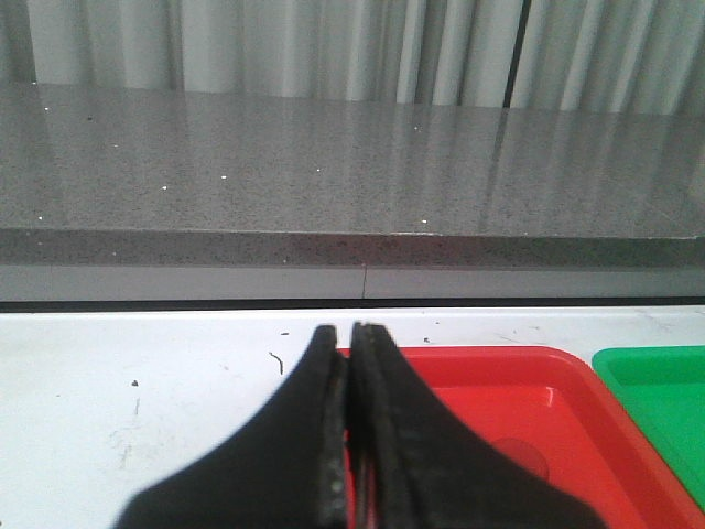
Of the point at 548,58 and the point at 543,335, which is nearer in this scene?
the point at 543,335

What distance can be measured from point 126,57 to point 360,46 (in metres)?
0.462

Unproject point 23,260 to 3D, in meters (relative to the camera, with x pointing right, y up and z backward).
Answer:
(-0.328, -0.020, -0.541)

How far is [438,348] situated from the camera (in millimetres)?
506

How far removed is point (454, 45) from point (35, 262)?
3.000 feet

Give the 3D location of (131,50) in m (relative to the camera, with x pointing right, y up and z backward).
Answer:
(-0.430, 0.368, -1.055)

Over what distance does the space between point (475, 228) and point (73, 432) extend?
1.409ft

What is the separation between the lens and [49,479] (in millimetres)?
387

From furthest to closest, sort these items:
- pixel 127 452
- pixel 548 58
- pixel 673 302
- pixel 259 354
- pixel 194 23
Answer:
pixel 548 58 → pixel 194 23 → pixel 673 302 → pixel 259 354 → pixel 127 452

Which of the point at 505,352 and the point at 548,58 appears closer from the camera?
the point at 505,352

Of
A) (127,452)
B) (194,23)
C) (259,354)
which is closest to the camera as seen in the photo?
(127,452)

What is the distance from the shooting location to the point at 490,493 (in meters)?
0.063

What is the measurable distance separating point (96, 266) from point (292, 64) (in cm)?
69.2

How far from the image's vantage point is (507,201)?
68.8cm

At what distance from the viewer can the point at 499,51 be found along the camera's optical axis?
3.801 feet

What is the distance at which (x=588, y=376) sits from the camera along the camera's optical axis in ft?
1.585

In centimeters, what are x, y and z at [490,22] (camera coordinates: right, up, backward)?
(28.6, 45.3, -113.4)

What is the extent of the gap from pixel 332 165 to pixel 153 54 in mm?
553

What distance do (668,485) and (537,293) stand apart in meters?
0.282

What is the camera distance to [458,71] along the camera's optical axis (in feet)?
3.885

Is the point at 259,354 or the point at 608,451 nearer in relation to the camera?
the point at 608,451

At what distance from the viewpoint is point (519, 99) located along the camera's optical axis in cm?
122.2

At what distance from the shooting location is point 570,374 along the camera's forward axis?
495 mm
